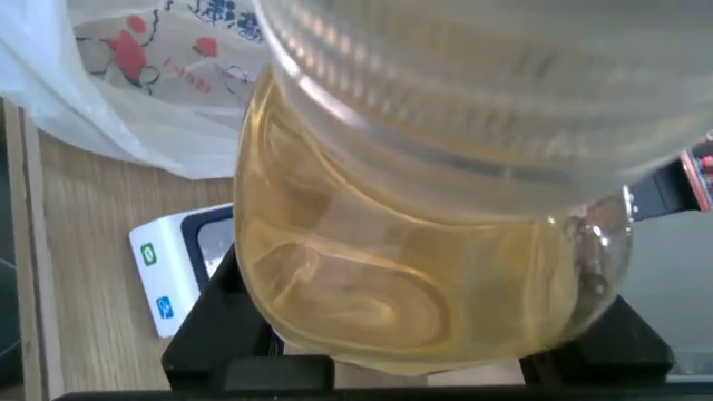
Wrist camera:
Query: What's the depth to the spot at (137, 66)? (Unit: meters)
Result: 0.36
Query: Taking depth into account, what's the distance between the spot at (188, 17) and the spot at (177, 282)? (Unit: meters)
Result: 0.28
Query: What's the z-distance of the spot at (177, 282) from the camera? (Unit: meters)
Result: 0.29
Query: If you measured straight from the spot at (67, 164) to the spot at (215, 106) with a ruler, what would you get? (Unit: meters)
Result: 0.17
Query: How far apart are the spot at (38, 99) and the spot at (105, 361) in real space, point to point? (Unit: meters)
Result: 0.20
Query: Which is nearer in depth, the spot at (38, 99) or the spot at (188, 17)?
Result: spot at (38, 99)
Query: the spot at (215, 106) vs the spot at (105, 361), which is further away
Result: spot at (215, 106)
